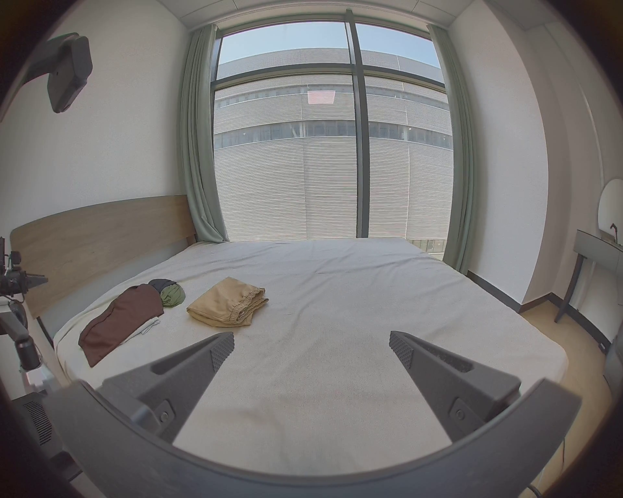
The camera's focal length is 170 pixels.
<question>Give the depth of the point at (447, 162) relative to the camera. Tell me briefly.</question>
<answer>Estimated at 124.5cm.</answer>
<question>Give the depth of the point at (208, 294) relative to the camera. Tell me briefly.</question>
<answer>Estimated at 55.6cm.</answer>
<question>Give the depth of the point at (448, 263) relative to the camera. Tell me briefly.</question>
<answer>Estimated at 140.0cm.</answer>
